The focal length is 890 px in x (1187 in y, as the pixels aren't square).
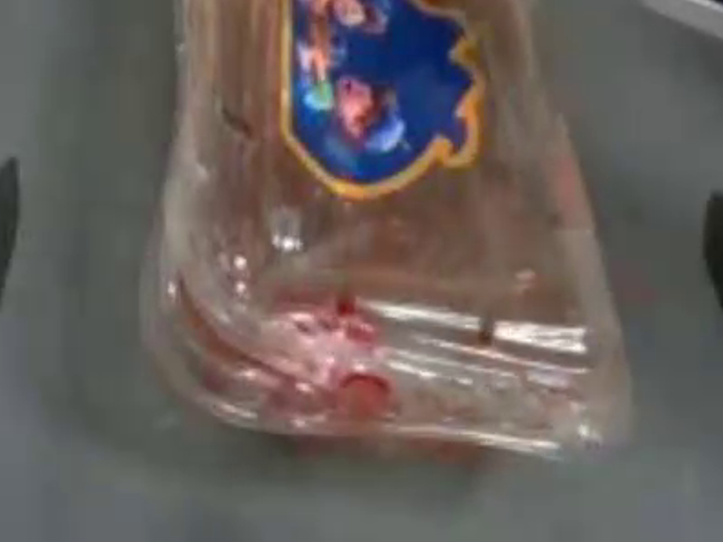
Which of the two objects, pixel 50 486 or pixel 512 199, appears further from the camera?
pixel 512 199

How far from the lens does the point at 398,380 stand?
16.8 cm

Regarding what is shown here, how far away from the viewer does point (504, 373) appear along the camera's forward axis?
176 millimetres

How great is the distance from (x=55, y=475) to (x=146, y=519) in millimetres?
18

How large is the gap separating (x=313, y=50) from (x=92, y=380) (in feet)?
0.232

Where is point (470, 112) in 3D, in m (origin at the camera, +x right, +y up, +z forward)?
(0.025, 0.028, 0.205)

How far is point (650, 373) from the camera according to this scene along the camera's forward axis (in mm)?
242

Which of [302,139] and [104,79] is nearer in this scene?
[302,139]

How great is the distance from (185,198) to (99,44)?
0.071 metres

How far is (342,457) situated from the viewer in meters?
0.189

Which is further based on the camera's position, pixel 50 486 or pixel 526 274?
pixel 526 274

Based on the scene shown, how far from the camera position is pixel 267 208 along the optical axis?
168mm

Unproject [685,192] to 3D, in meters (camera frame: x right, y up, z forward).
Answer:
(0.103, 0.019, 0.291)

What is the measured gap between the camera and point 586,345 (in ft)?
0.604

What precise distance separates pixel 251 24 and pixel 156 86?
43 mm

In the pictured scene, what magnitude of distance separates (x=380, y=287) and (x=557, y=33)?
0.533 ft

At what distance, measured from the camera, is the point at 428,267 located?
0.179 metres

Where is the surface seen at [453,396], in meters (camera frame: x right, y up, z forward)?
(0.017, -0.018, 0.173)

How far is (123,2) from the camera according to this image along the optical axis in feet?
0.743

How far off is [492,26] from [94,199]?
4.04 inches

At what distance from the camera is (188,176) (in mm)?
163
